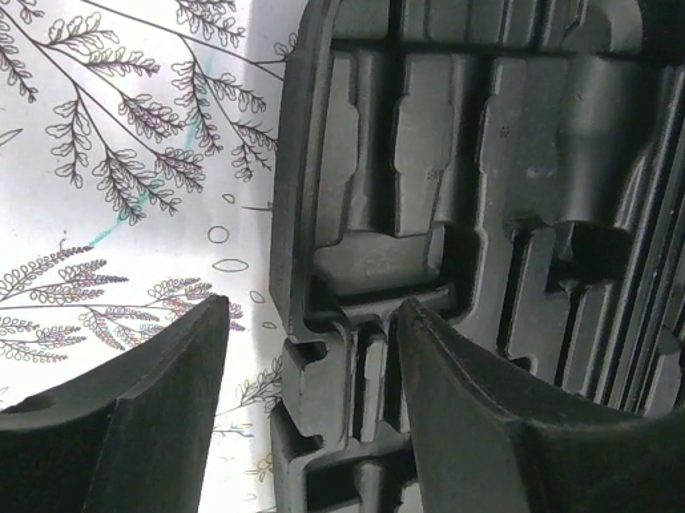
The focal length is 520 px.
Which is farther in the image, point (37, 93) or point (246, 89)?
point (246, 89)

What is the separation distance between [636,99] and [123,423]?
7.79 inches

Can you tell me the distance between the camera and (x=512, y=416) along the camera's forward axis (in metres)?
0.069

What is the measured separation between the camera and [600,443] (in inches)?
1.78

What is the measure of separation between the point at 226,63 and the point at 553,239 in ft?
0.409

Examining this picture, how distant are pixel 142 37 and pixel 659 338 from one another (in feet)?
0.782

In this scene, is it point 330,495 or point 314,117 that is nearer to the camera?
point 314,117

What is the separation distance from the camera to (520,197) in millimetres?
176

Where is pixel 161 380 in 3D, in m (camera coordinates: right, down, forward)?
(-0.031, 0.021, 0.088)

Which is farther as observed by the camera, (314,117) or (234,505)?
(234,505)

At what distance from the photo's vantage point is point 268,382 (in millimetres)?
183

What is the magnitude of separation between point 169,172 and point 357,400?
0.304 ft

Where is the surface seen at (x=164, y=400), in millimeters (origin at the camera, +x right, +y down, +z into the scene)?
(-31, 25, 90)

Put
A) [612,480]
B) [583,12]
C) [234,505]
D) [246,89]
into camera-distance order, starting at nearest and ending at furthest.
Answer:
[612,480]
[246,89]
[583,12]
[234,505]

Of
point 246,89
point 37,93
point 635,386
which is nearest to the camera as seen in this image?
point 37,93

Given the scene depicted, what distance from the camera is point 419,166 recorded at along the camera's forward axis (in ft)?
0.486

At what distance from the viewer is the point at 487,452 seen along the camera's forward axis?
2.87 inches

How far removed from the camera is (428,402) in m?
0.111

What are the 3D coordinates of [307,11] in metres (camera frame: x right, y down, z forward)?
(-0.009, -0.066, 0.136)

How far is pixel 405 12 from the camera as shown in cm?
14.1

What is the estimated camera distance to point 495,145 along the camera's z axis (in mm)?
157

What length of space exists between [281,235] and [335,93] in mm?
42

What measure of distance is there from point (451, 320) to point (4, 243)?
13.5 centimetres
